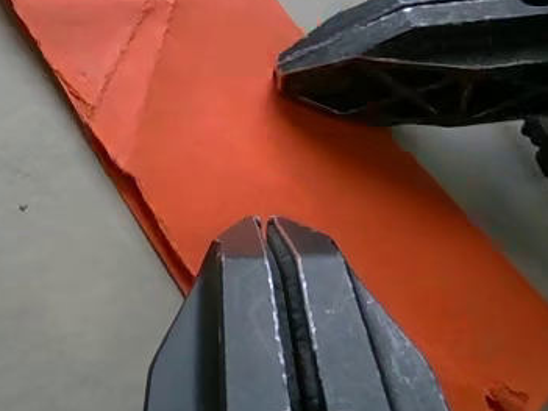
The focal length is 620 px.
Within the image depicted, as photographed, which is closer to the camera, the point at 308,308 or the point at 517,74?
the point at 308,308

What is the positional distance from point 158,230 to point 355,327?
4.5 cm

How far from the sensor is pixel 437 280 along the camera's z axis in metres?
0.126

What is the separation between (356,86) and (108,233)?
0.068 metres

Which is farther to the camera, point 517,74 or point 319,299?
point 517,74

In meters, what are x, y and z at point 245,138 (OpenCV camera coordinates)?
(-0.006, -0.014, 0.125)

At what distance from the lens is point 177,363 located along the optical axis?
0.067m

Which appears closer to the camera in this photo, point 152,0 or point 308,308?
point 308,308

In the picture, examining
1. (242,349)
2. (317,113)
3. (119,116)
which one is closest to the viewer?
(242,349)

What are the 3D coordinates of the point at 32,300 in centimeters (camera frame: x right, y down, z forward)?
(-3.5, 1.4, 8.7)

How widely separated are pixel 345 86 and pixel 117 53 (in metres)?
0.051

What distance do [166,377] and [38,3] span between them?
0.085 metres

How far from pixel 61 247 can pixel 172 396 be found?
0.133 feet

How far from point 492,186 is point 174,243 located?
9.9cm

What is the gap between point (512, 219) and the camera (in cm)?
16.1

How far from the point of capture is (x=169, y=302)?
97 mm

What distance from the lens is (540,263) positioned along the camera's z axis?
0.510ft

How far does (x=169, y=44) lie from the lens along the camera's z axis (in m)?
0.129

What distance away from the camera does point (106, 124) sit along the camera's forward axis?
0.108 meters

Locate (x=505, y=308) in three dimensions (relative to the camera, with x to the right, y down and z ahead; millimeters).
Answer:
(48, 22, 133)

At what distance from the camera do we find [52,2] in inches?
4.68

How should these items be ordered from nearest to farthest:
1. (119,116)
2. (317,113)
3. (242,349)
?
(242,349), (119,116), (317,113)

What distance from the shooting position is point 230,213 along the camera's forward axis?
111mm
